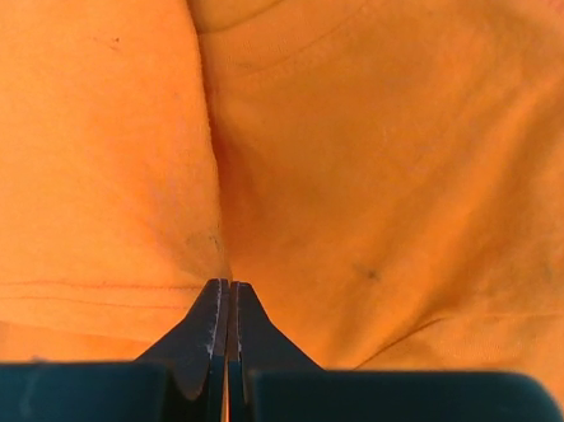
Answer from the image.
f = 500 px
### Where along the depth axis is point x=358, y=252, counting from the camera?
around 6.6 inches

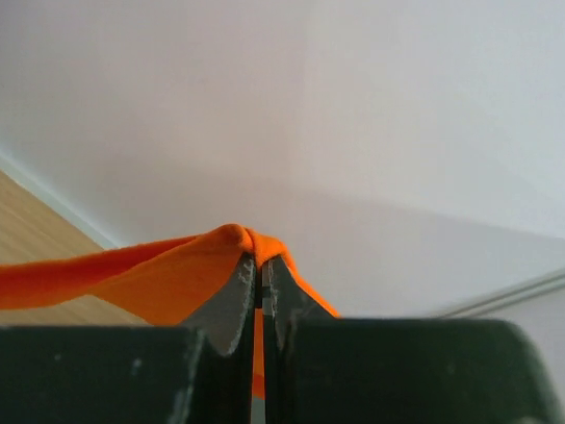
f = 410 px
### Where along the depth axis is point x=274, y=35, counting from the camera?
around 24.1 inches

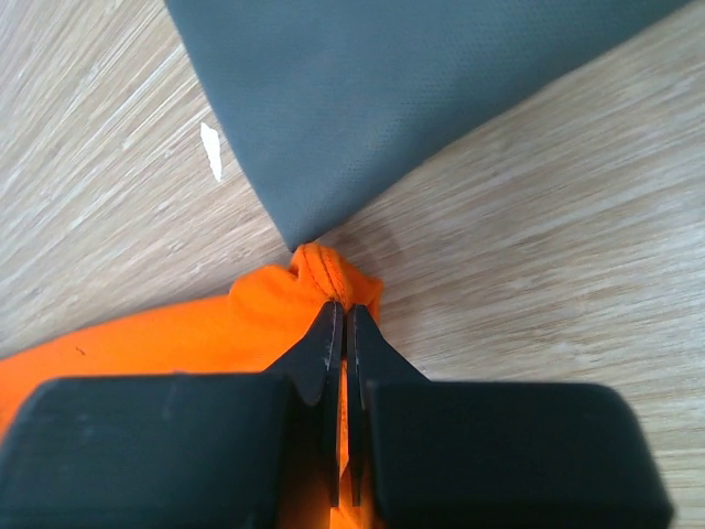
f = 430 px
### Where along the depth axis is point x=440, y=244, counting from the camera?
around 6.1 inches

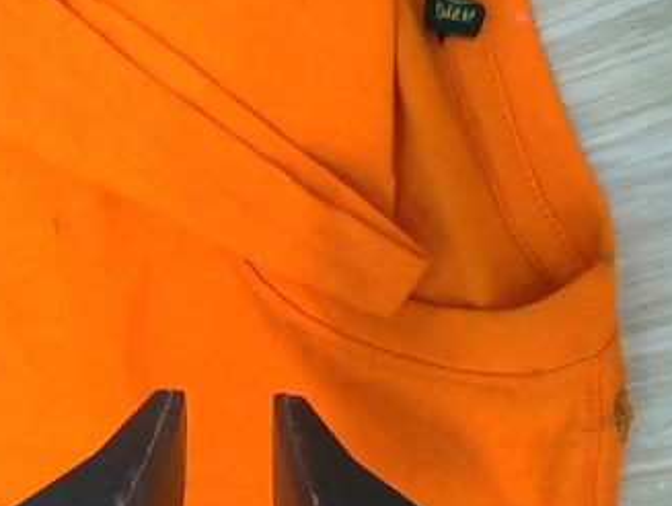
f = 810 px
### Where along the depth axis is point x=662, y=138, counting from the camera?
around 7.9 inches

